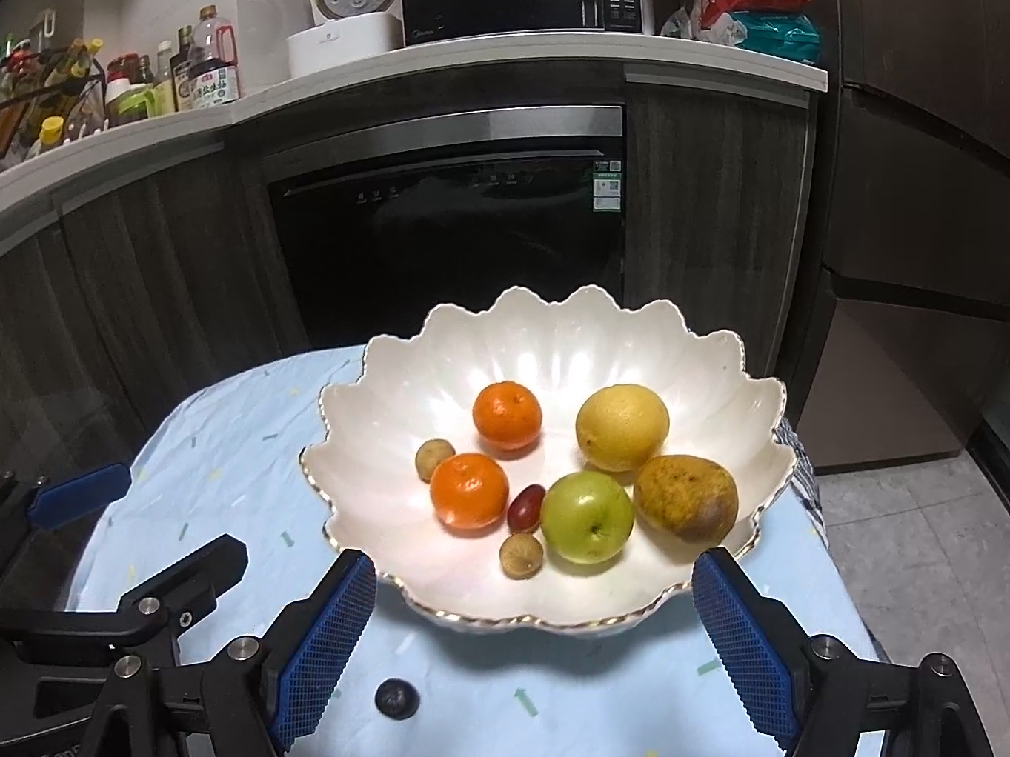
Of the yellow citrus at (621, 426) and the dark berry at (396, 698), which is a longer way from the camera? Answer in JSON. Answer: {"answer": "yellow citrus"}
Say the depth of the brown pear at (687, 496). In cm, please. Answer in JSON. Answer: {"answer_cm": 21.6}
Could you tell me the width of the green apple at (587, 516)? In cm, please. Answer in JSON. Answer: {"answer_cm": 4.6}
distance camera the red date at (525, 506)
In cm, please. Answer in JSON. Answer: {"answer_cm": 25.4}
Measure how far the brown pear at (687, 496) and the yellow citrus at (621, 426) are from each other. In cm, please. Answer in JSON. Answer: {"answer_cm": 6.1}
